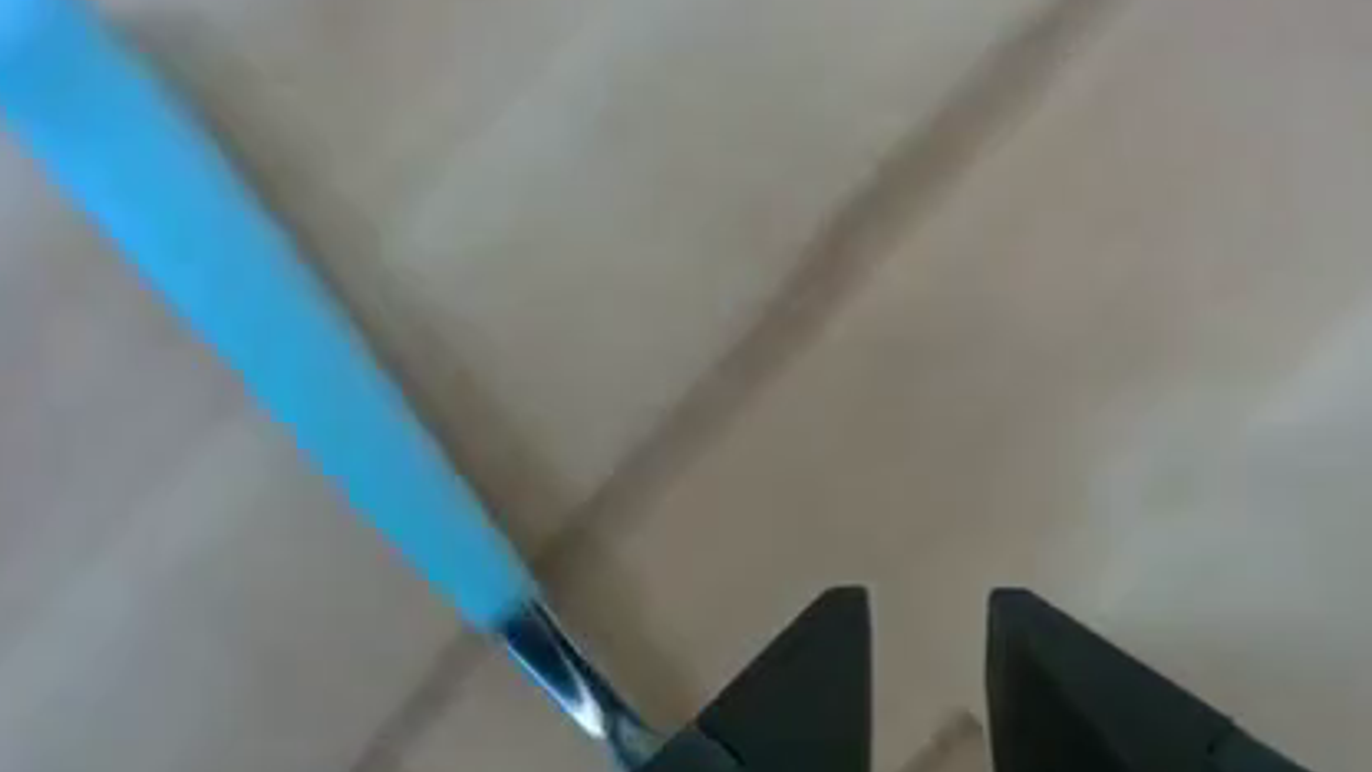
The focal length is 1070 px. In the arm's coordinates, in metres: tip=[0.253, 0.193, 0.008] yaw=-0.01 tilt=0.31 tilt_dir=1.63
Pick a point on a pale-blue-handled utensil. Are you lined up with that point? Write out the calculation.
Pale-blue-handled utensil: pixel (235, 275)
Spot straight below the gripper: (923, 600)
Gap right in the image ≈ -0.077 m
Gap up in the image ≈ 0.038 m
Image right, in the arm's axes = (cos(yaw), sin(yaw)) = (cos(-0.01), sin(-0.01)) = (1.000, -0.010)
Image up, in the arm's axes = (-sin(yaw), cos(yaw)) = (0.010, 1.000)
Move = gap right × image right + gap up × image up = -0.077 × (1.000, -0.010) + 0.038 × (0.010, 1.000) = (-0.077, 0.039) m
New position = tip + move = (0.253, 0.193) + (-0.077, 0.039) = (0.176, 0.232) m
Distance to move = √((-0.077)² + 0.039²) = 0.086 m
Lined up (within 0.02 m)? 0.086 ≥ 0.02, so no
